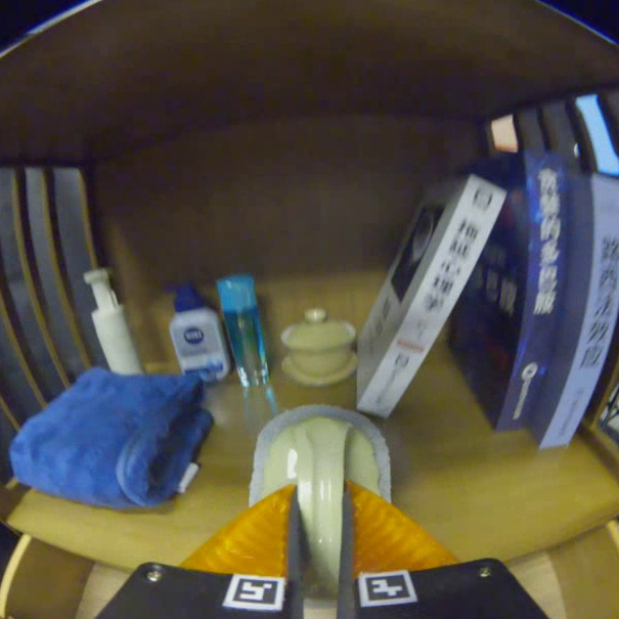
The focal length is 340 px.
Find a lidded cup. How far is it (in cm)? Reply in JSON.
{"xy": [318, 348], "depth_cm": 34.1}
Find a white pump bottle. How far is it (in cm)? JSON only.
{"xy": [111, 324], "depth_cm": 33.7}
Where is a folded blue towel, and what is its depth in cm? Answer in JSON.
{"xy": [108, 438], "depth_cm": 21.1}
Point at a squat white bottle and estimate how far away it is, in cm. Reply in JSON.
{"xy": [199, 335], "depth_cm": 37.4}
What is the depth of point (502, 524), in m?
0.181
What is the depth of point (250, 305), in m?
0.343
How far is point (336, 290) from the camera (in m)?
0.425
